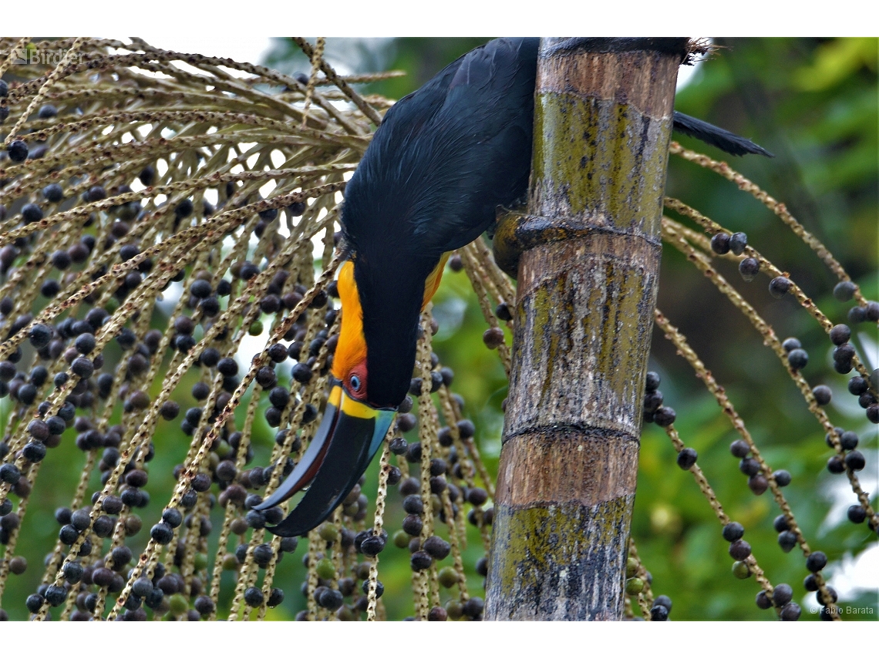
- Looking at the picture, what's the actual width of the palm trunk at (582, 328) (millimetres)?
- 80 mm.
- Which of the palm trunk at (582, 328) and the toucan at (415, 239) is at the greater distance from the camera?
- The toucan.
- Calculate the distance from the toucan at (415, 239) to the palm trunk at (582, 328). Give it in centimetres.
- 22.4 cm.
